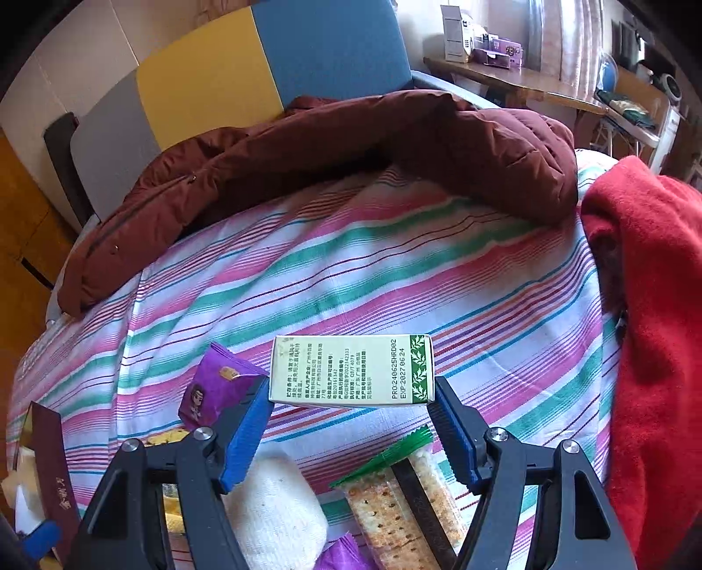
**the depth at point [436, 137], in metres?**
0.18m

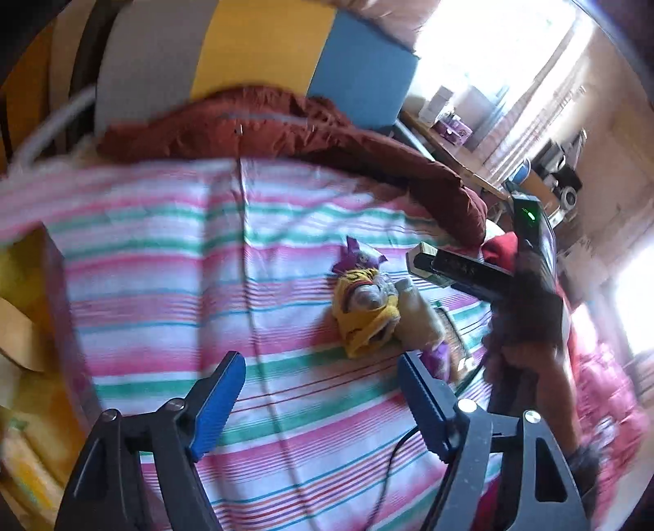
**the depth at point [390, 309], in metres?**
0.20m

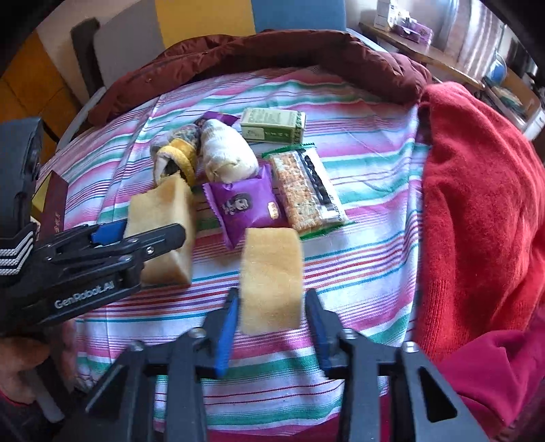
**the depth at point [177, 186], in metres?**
0.16m

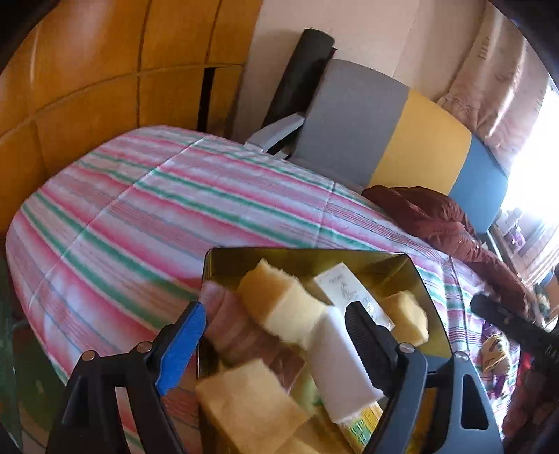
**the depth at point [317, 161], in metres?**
0.91m

